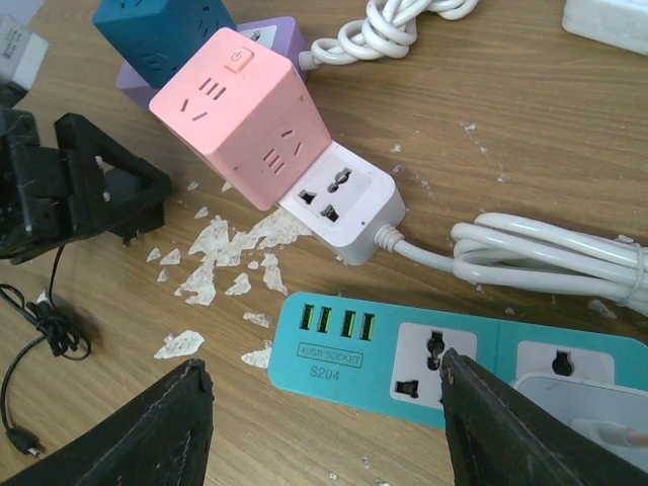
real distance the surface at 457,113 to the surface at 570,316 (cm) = 13.4
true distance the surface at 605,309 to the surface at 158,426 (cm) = 19.5
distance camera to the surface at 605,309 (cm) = 18.2
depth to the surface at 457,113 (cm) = 24.4
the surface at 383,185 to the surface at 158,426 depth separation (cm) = 13.4
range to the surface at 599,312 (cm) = 18.3
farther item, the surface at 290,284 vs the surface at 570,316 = surface at 290,284
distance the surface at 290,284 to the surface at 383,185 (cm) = 8.2
